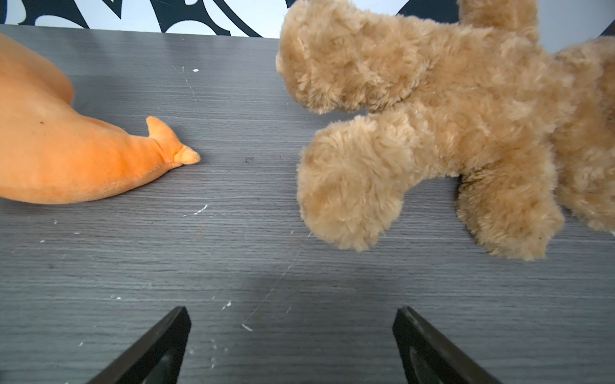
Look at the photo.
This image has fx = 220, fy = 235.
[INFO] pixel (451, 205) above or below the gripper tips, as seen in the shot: Above.
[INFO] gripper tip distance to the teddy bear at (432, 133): 127 millimetres.
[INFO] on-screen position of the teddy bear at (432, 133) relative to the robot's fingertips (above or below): Above.
